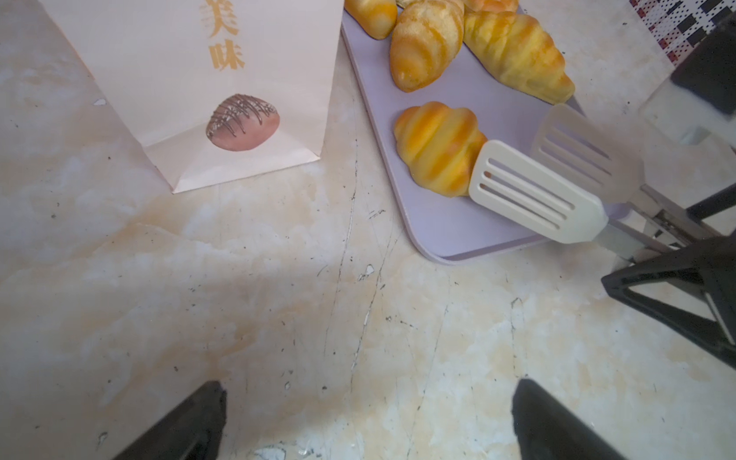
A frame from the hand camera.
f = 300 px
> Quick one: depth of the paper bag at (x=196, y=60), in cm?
about 13.3 cm
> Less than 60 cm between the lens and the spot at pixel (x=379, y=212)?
yes
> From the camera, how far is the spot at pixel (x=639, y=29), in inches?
about 20.3 in
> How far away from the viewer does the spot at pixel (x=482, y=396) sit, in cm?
about 20.9 cm
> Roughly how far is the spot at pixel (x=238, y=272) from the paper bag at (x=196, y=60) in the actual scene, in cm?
about 11.5 cm
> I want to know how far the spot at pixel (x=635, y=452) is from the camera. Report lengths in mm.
about 225 mm
